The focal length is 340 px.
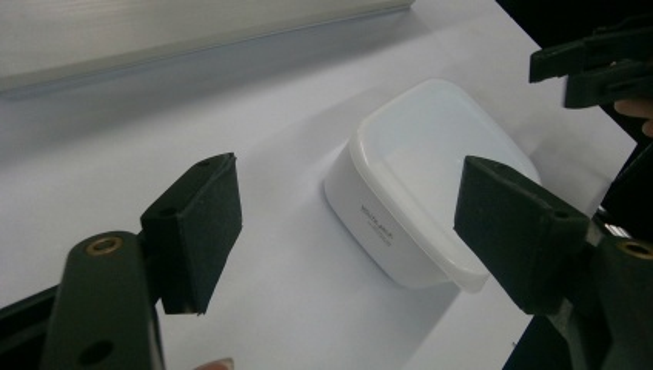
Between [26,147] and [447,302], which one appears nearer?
[26,147]

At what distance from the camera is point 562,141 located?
39.9cm

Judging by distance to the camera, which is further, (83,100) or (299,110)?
(299,110)

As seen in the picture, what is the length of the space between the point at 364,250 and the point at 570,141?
340mm

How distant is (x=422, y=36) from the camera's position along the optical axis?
0.383 meters

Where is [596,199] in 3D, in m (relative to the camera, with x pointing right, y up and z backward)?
(0.303, -0.016, -0.371)

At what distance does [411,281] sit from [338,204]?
68 millimetres

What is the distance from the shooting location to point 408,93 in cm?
21.8

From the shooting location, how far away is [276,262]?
202 mm

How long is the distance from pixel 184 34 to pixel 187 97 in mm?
47

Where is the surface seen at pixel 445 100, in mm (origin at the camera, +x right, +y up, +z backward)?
(83, 59, -232)

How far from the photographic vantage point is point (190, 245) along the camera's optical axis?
0.248 feet

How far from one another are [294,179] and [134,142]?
102 mm

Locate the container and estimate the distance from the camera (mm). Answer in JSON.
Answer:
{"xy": [416, 178], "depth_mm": 189}

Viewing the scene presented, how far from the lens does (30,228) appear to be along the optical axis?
0.163 m

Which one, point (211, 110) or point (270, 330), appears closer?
point (270, 330)

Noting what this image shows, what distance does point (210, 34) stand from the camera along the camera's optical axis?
24.4 centimetres

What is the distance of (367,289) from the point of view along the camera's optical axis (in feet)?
0.712
